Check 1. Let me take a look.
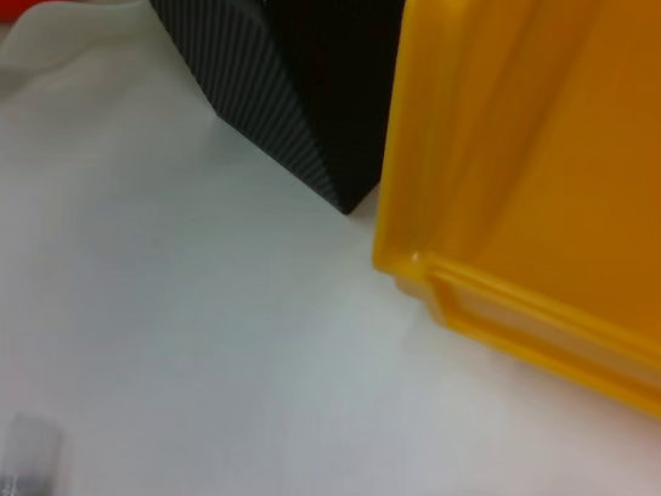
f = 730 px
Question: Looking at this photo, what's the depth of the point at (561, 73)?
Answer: ~0.260 m

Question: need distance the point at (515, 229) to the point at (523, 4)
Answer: ~0.084 m

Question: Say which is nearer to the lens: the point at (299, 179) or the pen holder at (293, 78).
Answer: the pen holder at (293, 78)

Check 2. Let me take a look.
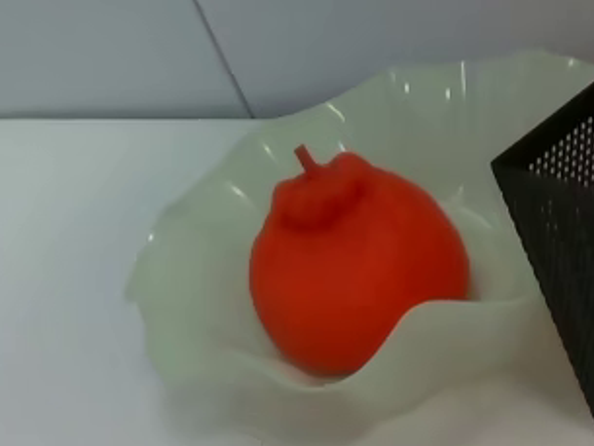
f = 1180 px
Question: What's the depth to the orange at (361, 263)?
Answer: ~0.456 m

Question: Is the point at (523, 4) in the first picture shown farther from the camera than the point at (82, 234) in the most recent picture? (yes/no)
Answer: no

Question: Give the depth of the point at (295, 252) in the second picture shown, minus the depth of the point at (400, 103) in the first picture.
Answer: 0.313 m

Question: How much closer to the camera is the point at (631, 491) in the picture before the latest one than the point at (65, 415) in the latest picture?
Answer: 0.327 m

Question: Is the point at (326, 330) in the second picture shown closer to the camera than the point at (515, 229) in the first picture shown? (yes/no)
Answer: no

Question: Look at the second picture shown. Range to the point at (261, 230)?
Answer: ~0.488 m

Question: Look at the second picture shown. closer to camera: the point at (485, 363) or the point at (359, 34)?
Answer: the point at (485, 363)

